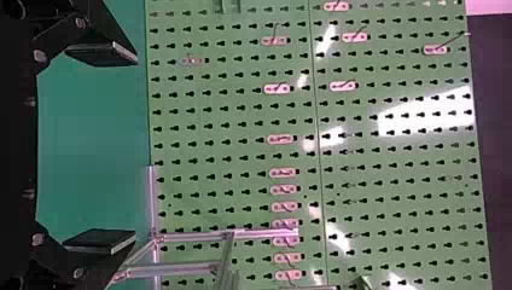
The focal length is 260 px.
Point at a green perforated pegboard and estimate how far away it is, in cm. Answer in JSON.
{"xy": [379, 155], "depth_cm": 77.2}
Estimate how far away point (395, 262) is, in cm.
76.0
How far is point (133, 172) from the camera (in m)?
0.63
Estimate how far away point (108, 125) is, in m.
0.53
